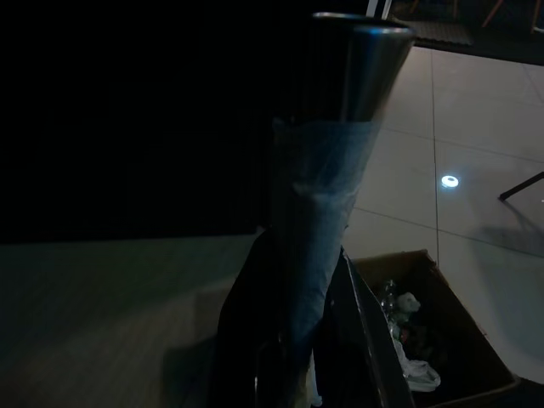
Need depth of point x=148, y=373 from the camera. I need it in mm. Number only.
756
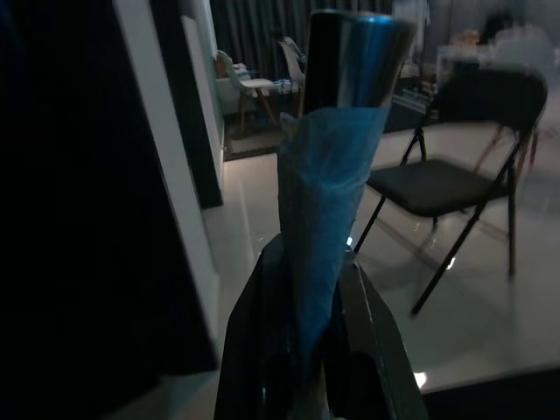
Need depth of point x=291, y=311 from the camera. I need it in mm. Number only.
68
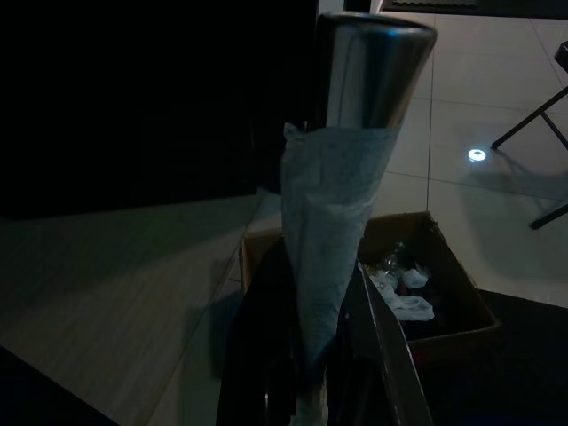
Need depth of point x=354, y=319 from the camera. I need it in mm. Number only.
68
